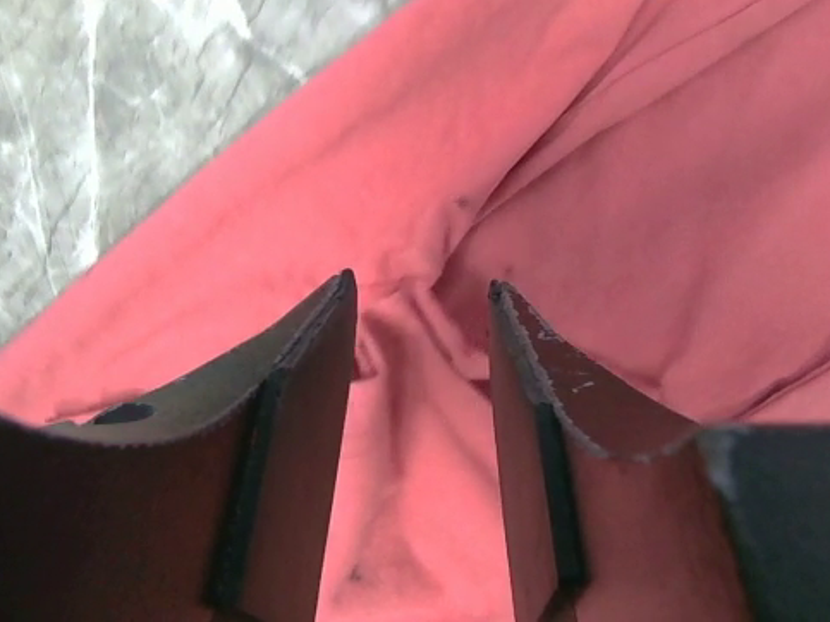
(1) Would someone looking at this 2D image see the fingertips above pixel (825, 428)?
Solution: Yes.
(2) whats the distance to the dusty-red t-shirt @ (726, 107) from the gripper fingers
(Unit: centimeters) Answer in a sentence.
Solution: The gap between the jaw tips and the dusty-red t-shirt @ (726, 107) is about 12.1 cm.
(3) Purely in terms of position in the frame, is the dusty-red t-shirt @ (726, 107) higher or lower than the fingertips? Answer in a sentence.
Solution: The dusty-red t-shirt @ (726, 107) is higher in the frame.
